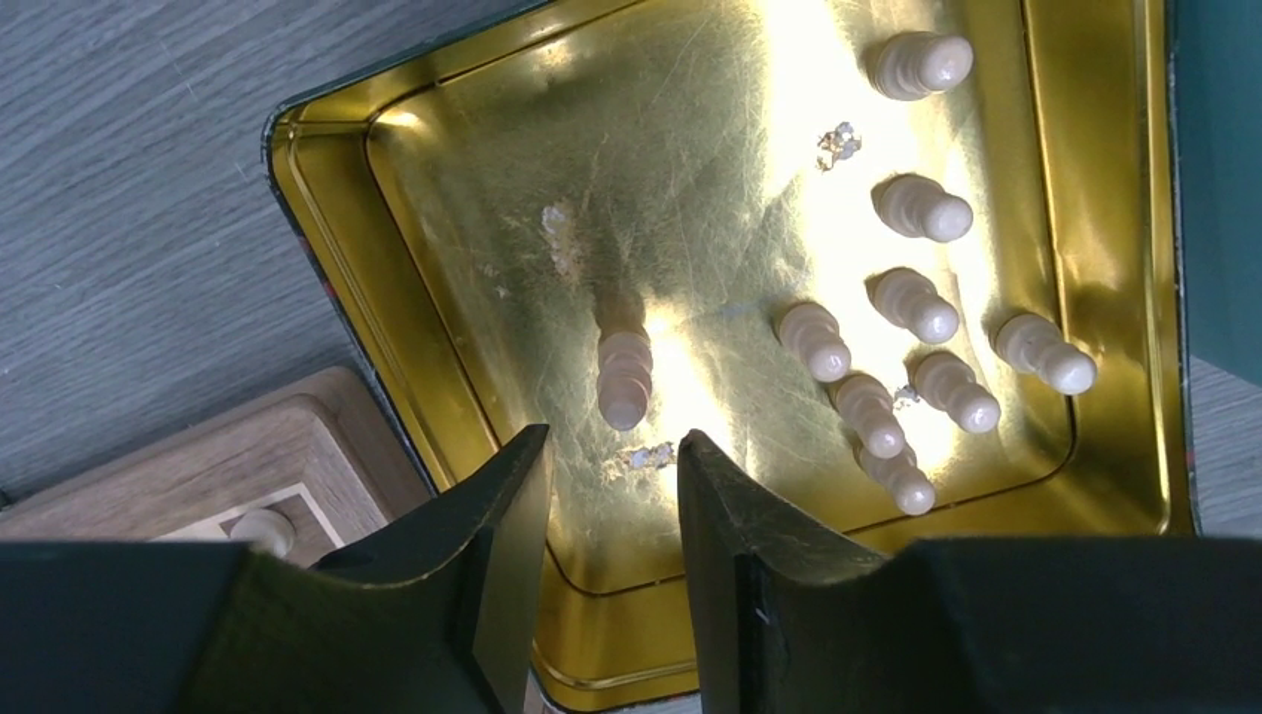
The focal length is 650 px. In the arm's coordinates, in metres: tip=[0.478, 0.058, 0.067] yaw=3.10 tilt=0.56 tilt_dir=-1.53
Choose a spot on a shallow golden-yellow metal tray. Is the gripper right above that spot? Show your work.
Shallow golden-yellow metal tray: at (554, 185)
Spot straight below the gripper: (612, 429)
Error right in the picture: about -0.018 m
Error up in the picture: about 0.055 m
Picture right, in the arm's axes = (cos(yaw), sin(yaw)) = (cos(3.10), sin(3.10)) = (-0.999, 0.042)
Picture up, in the arm's axes = (-sin(yaw), cos(yaw)) = (-0.042, -0.999)
Move = error right * picture right + error up * picture up = -0.018 * (-0.999, 0.042) + 0.055 * (-0.042, -0.999) = (0.016, -0.056) m
New position = tip + move = (0.478, 0.058) + (0.016, -0.056) = (0.494, 0.002) m
Length of the move = sqrt(0.016^2 + (-0.056)^2) = 0.058 m
Lined up (within 0.02 m)? 0.058 >= 0.02, so no
